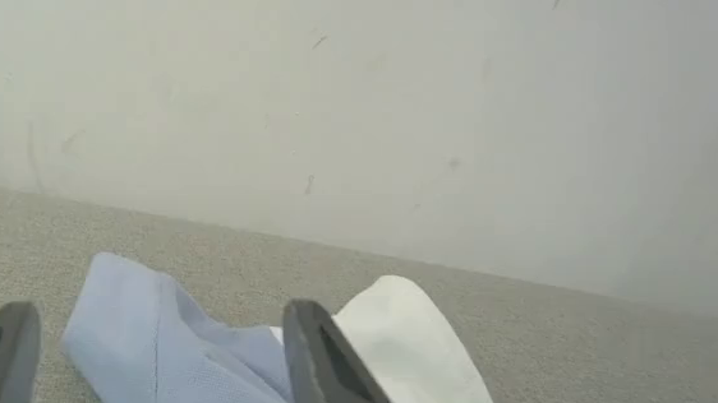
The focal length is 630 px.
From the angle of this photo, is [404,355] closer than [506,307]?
Yes

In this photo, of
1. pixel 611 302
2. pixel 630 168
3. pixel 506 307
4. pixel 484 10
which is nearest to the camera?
pixel 506 307

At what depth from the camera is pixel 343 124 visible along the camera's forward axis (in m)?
0.59

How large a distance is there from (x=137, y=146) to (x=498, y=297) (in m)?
0.33

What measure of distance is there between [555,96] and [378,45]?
0.17 metres

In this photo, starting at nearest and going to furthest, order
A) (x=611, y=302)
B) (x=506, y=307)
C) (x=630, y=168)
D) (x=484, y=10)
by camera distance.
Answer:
(x=506, y=307) → (x=611, y=302) → (x=484, y=10) → (x=630, y=168)

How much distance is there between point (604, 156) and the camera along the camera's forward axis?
0.66 meters

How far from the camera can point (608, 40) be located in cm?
60.4

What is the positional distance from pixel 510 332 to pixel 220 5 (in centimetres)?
33.2

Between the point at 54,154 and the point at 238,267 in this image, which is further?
the point at 54,154

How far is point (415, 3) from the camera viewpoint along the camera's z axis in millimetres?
552

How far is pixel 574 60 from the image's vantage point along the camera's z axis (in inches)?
23.87

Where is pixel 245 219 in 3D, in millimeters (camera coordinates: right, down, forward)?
(-109, 18, 613)

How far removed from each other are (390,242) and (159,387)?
1.527ft

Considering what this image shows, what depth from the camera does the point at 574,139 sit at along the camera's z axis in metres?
0.64

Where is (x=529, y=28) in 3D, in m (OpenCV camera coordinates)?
(0.136, -0.143, 0.584)

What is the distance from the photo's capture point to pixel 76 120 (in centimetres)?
53.4

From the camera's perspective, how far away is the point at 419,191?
0.64 meters

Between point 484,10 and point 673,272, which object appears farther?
point 673,272

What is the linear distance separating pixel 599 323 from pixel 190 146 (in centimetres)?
34.9

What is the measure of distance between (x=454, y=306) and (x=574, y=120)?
0.29 metres

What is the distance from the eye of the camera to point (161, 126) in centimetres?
55.5

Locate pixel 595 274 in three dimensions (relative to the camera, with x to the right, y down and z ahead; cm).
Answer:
(23.4, 7.7, 72.3)
